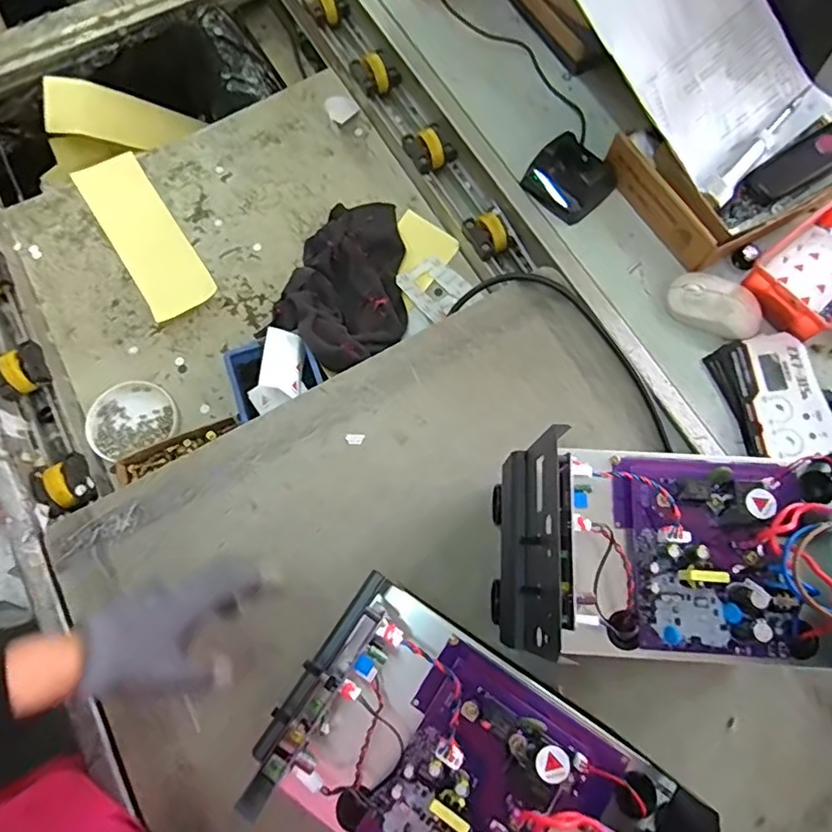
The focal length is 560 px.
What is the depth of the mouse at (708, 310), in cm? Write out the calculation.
Opposite edges: (668, 288), (761, 325)
True span ≈ 10.7 cm
Apparent span = √((761 − 668)² + (325 − 288)²) = 100 px
Distance = focal length × true span / apparent span = 560 × 10.7 / 100 = 59.9 cm
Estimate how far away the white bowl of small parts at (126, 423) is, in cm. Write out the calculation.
Opposite edges: (86, 438), (172, 399)
True span ≈ 11.2 cm
Apparent span = √((172 − 86)² + (438 − 399)²) = 94 px
Distance = focal length × true span / apparent span = 560 × 11.2 / 94 = 66.7 cm
